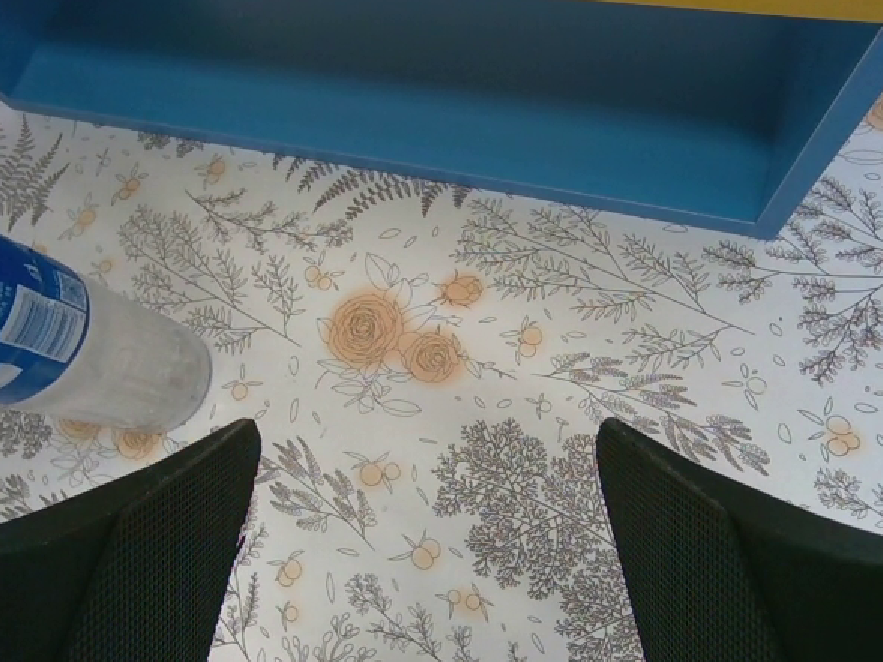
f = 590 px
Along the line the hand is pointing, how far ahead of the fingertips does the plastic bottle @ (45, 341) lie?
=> 0.065m ahead.
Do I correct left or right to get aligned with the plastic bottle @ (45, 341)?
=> For the plastic bottle @ (45, 341), it's left.
